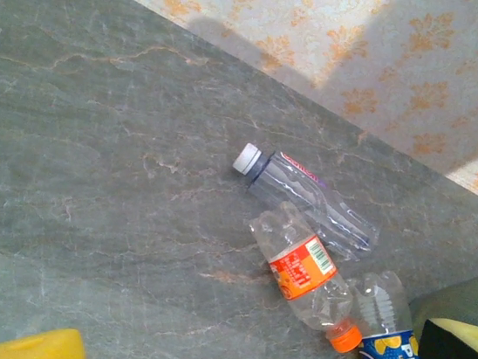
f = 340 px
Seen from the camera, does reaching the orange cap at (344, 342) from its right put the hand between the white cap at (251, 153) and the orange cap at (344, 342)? No
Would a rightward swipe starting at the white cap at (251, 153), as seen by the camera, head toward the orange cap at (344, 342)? Yes
